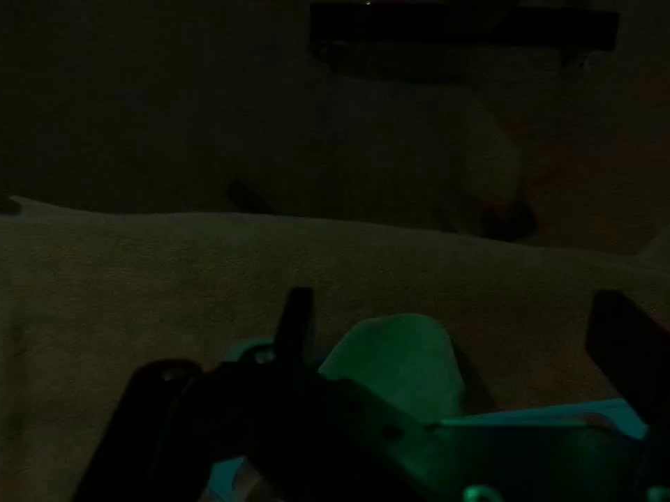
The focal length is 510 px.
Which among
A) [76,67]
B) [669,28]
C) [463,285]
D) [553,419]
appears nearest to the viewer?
[553,419]

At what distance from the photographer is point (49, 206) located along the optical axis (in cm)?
55.1

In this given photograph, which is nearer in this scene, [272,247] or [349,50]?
[272,247]

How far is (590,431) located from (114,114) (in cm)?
143.1

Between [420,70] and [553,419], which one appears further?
[420,70]

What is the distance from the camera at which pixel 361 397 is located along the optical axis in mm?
94

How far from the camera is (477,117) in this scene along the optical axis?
4.116ft

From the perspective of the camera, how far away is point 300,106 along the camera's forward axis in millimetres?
1275

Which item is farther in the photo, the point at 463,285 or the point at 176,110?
the point at 176,110

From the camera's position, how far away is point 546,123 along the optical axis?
124.4 centimetres

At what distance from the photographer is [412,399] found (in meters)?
0.40

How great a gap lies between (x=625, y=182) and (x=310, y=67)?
0.83 meters

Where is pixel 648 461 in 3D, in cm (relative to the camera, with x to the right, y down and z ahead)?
(4.6, 3.1, 7.4)

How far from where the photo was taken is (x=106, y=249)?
52.2cm

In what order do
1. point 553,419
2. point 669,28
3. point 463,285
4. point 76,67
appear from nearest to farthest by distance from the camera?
point 553,419 < point 463,285 < point 669,28 < point 76,67

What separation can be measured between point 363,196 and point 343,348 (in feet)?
2.81

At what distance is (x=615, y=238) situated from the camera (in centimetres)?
126.0

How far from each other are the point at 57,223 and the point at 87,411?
8.10 inches

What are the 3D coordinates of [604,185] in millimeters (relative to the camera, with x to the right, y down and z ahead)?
(670, -162, 1253)

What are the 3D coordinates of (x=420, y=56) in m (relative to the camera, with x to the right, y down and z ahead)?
(0.207, -0.469, 1.230)

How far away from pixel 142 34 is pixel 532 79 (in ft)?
3.14

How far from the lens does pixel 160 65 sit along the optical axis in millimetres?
1289

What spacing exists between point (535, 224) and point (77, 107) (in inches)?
47.54
